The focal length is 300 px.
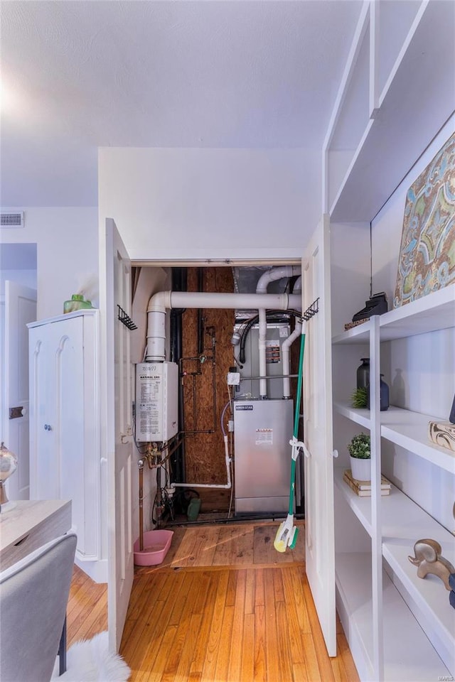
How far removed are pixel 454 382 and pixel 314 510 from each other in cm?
107

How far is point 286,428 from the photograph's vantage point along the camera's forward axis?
9.53 ft

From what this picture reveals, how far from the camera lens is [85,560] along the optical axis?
1.98 meters

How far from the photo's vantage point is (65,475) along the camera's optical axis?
2.07m

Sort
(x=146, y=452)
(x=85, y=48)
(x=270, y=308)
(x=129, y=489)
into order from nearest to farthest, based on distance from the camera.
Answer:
(x=85, y=48) < (x=129, y=489) < (x=146, y=452) < (x=270, y=308)

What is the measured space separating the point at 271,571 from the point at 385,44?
9.46ft

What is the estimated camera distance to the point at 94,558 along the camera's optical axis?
1.97m

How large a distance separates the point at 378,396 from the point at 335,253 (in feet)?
3.65

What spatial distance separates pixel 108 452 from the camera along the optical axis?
4.65ft

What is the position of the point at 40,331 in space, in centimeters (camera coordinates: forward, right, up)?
(226, -140, 7)

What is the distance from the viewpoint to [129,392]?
6.23ft

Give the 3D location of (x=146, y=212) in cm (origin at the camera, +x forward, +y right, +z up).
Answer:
(194, -52, 83)

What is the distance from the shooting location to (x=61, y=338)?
6.92 ft

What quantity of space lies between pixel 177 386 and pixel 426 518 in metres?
2.12

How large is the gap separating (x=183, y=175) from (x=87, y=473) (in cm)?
206

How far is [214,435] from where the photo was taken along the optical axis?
330cm

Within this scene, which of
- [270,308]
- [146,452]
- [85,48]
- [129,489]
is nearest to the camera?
[85,48]

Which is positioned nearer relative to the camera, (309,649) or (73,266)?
(309,649)

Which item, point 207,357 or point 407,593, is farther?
point 207,357

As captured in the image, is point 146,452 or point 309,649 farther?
point 146,452

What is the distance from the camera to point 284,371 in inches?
120

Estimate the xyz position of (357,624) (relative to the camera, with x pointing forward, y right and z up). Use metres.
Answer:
(1.37, 0.59, -1.29)

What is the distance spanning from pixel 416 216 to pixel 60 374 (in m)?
2.27
